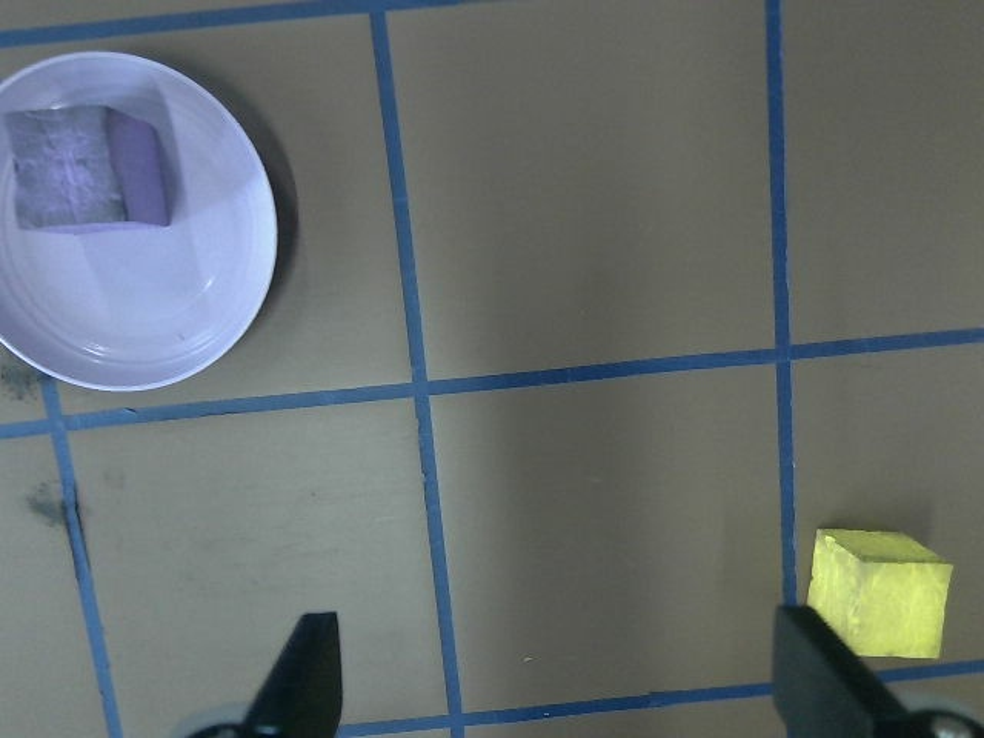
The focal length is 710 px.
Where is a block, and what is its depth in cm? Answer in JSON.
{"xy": [880, 585], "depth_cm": 43.2}
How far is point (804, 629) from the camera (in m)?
0.132
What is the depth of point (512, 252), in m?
0.457
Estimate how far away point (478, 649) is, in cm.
49.6
